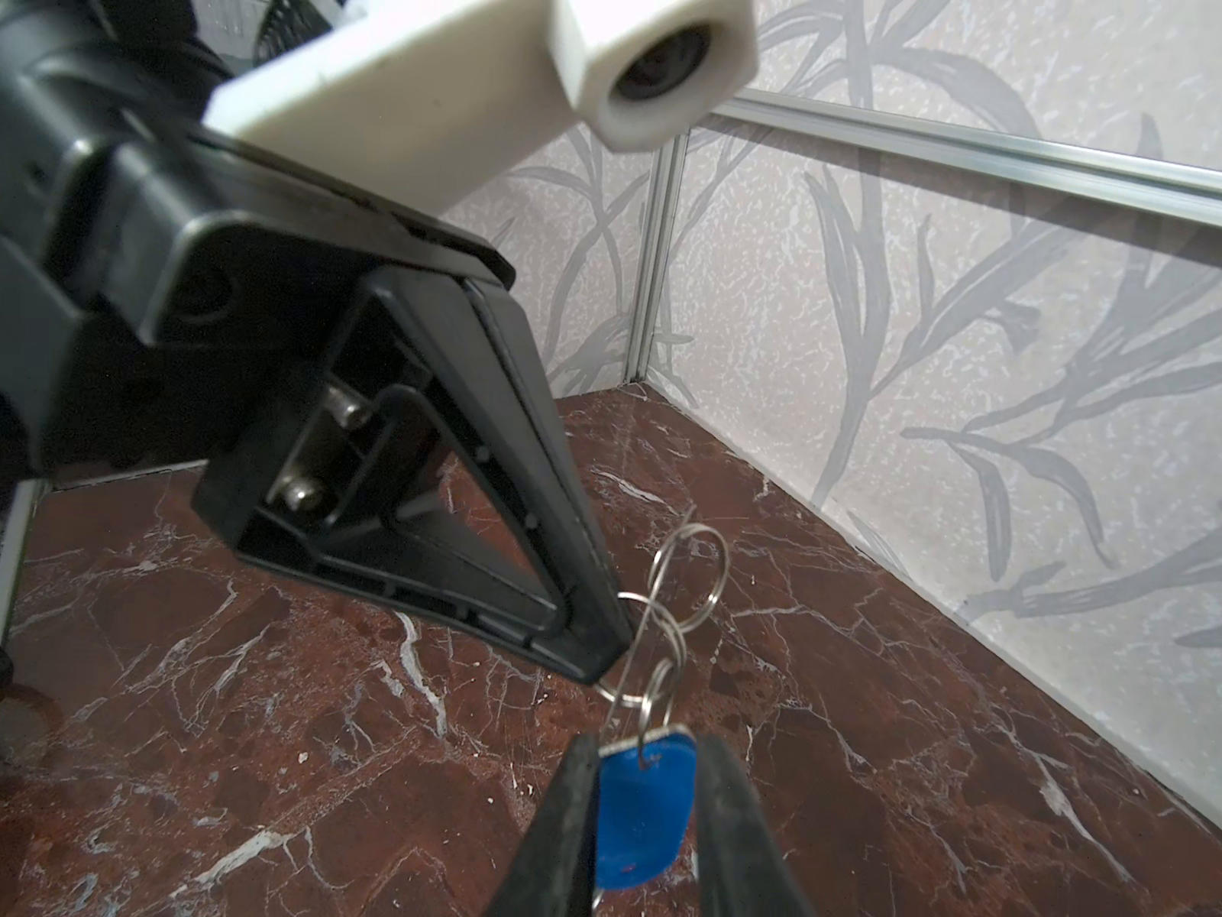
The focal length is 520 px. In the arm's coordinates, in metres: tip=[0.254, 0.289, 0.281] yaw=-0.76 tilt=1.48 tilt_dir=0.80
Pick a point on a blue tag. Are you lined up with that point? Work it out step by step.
Blue tag: at (647, 797)
Where the gripper would land if lowered straight down: (627, 787)
Error right in the picture: about 0.004 m
Error up in the picture: about 0.001 m
Picture right, in the arm's axes = (cos(yaw), sin(yaw)) = (cos(-0.76), sin(-0.76)) = (0.725, -0.689)
Picture up, in the arm's axes = (-sin(yaw), cos(yaw)) = (0.689, 0.725)
Move = error right * picture right + error up * picture up = 0.004 * (0.725, -0.689) + 0.001 * (0.689, 0.725) = (0.004, -0.002) m
Target = tip + move = (0.254, 0.289) + (0.004, -0.002) = (0.258, 0.287) m
Length of the move = sqrt(0.004^2 + (-0.002)^2) = 0.004 m
Lined up (within 0.02 m)? 0.004 < 0.02, so yes
